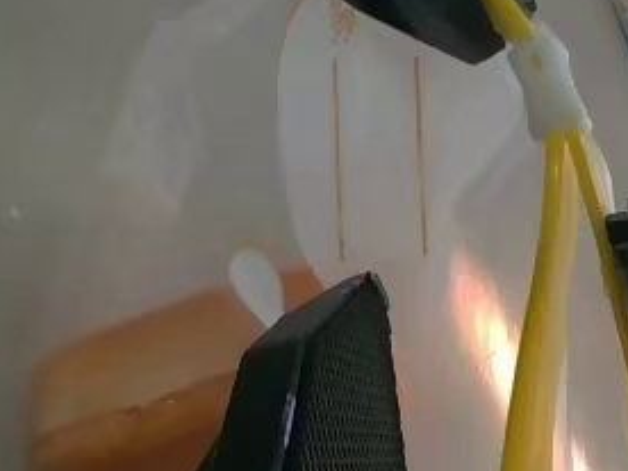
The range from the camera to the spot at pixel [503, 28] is 11 cm.
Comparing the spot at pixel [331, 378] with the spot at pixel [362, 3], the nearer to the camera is the spot at pixel [331, 378].
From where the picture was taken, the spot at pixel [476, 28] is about 11 cm away.
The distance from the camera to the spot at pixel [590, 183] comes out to 11 cm.
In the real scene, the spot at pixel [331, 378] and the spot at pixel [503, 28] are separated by 5 cm, point to point.
